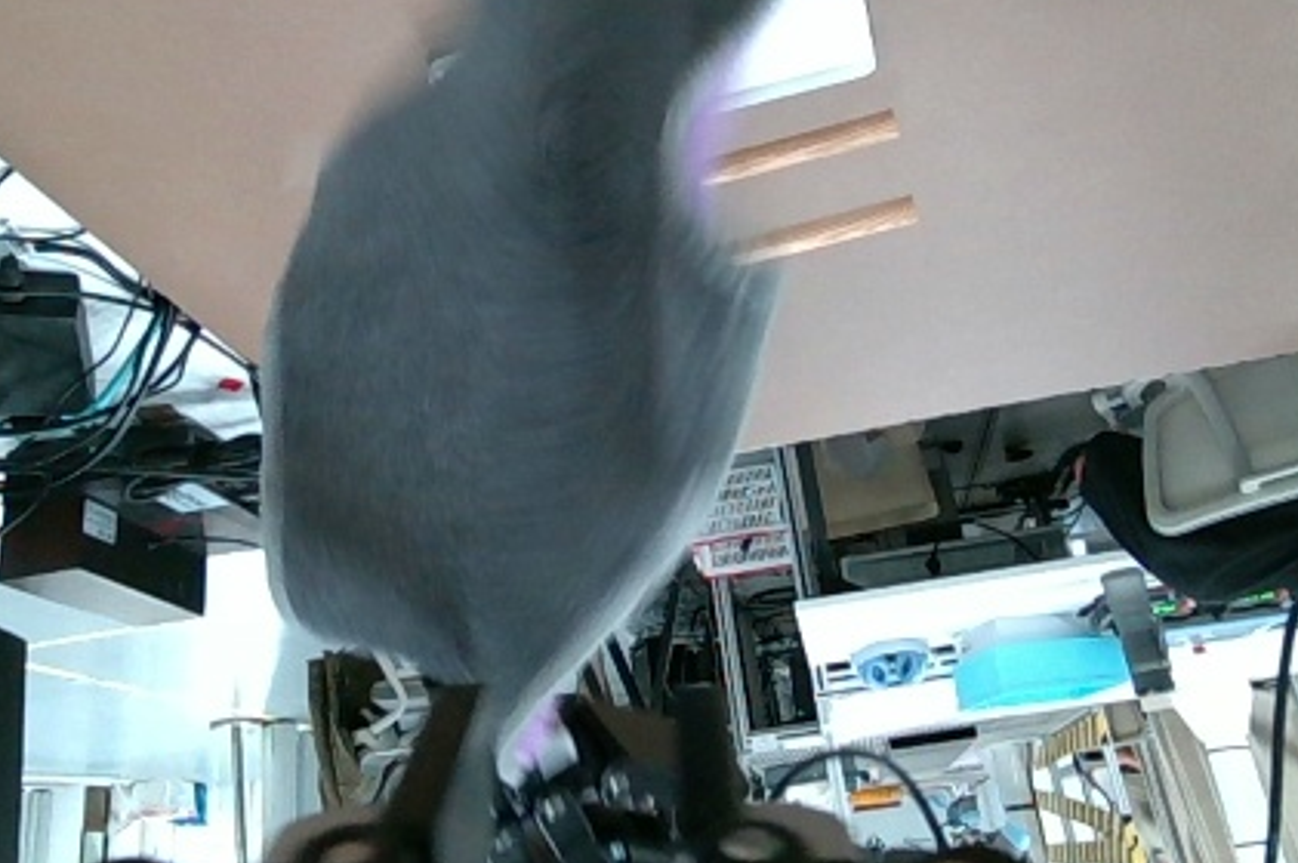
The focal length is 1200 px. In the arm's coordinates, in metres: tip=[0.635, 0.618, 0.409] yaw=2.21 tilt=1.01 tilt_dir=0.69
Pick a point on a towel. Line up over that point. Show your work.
Towel: at (550, 368)
Spot straight below the gripper: (559, 435)
Error right in the picture: about 0.000 m
Error up in the picture: about 0.001 m
Picture right, in the arm's axes = (cos(yaw), sin(yaw)) = (cos(2.21), sin(2.21)) = (-0.597, 0.803)
Picture up, in the arm's axes = (-sin(yaw), cos(yaw)) = (-0.803, -0.597)
Move = error right * picture right + error up * picture up = 0.000 * (-0.597, 0.803) + 0.001 * (-0.803, -0.597) = (-0.001, -0.001) m
Target = tip + move = (0.635, 0.618) + (-0.001, -0.001) = (0.634, 0.617) m
Distance to move = sqrt((-0.001)^2 + (-0.001)^2) = 0.001 m
Lined up to begin with (within 0.02 m)? 0.001 < 0.02, so yes
